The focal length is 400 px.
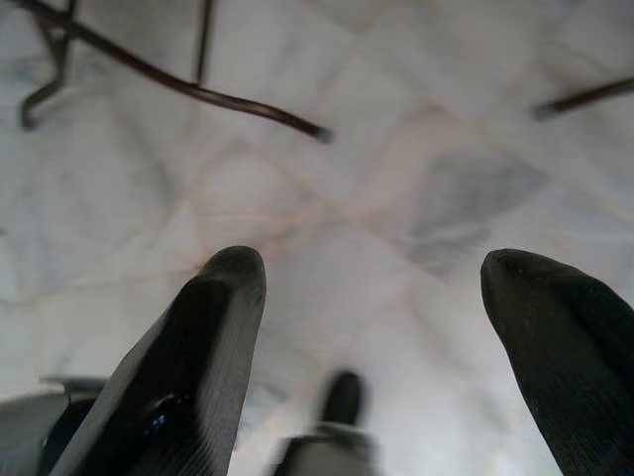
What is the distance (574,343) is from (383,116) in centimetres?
77.5

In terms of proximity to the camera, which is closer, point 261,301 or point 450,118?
point 261,301

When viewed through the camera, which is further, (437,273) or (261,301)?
(437,273)

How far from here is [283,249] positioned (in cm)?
74.1

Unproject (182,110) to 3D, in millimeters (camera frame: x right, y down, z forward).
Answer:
(-282, -257, 828)

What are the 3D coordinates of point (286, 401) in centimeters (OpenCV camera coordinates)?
(-5.2, 27.7, 66.3)

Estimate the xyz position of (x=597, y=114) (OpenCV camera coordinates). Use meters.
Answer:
(0.549, -0.235, 0.780)

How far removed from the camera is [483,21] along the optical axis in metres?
0.808

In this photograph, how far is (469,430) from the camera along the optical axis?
61.9 centimetres

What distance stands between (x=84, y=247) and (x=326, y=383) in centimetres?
55.8

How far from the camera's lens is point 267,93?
817mm

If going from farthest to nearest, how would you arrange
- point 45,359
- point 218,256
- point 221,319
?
point 45,359 → point 218,256 → point 221,319

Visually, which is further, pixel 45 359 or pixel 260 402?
pixel 45 359

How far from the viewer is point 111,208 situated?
2.674 ft

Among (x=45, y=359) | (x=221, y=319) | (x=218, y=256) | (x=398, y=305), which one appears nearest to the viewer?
(x=221, y=319)

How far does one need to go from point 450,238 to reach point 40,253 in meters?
0.817

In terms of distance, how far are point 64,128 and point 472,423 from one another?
0.977 meters

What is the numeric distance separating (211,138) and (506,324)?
79.7 centimetres

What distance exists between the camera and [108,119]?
0.847 meters

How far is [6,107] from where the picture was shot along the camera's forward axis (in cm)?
88.9

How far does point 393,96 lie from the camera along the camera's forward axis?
31.41 inches

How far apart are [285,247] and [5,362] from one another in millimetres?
612

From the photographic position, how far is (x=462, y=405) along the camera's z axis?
0.626 meters
